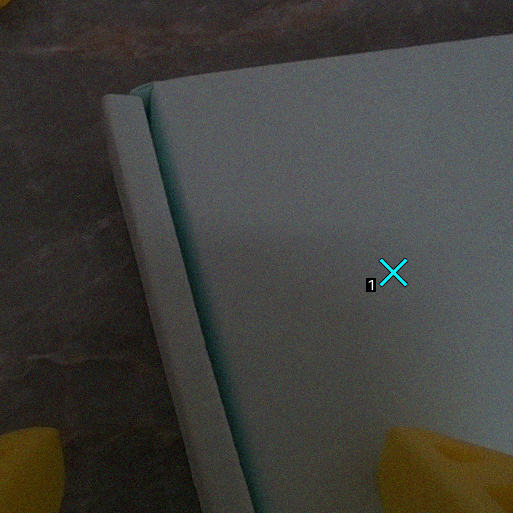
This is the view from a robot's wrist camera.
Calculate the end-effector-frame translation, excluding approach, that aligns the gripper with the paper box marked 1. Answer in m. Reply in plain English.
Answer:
Slide 0.033 metres right and 0.026 metres up.
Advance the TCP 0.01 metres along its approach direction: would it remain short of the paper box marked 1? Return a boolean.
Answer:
true
